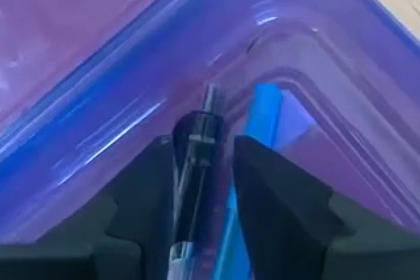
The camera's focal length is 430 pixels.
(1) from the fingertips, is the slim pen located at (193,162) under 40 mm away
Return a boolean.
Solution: true
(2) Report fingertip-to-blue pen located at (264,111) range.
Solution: 34 mm
